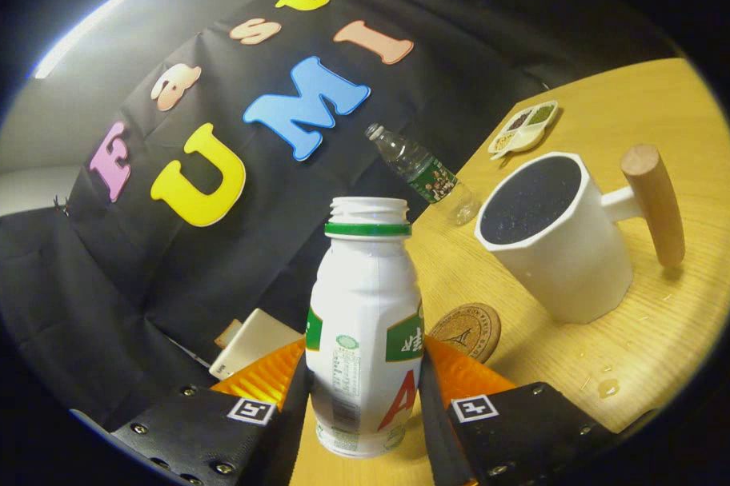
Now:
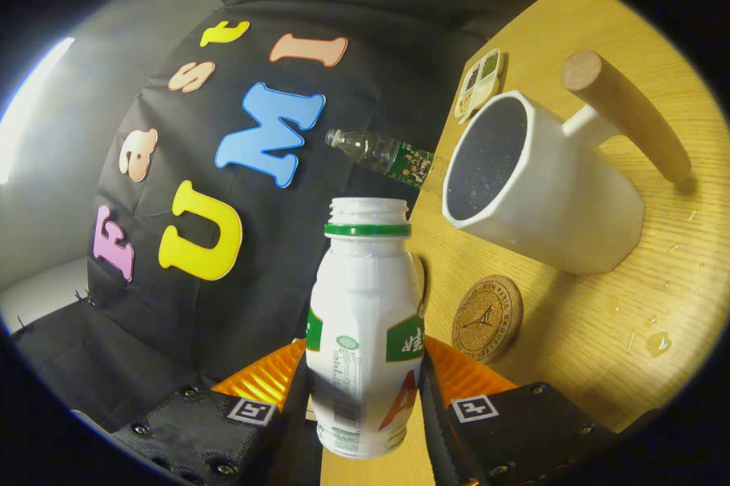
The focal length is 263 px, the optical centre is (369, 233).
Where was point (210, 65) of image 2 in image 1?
[277, 27]
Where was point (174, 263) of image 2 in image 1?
[165, 197]
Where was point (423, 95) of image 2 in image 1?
[464, 118]
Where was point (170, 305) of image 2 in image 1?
[142, 240]
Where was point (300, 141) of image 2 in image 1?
[331, 122]
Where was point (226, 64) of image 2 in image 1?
[291, 30]
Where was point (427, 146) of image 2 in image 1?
[451, 168]
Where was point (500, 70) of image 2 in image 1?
[549, 123]
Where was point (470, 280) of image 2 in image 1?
[454, 302]
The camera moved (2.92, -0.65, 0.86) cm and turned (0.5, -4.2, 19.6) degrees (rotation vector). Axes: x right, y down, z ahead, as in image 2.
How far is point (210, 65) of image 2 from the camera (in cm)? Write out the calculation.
Match in image 1: (277, 27)
Lens distortion: too large to triangulate
Depth ~ 69.1 cm
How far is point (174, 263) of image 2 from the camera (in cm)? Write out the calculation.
Match in image 1: (165, 197)
Lens distortion: too large to triangulate
Depth ~ 73.6 cm
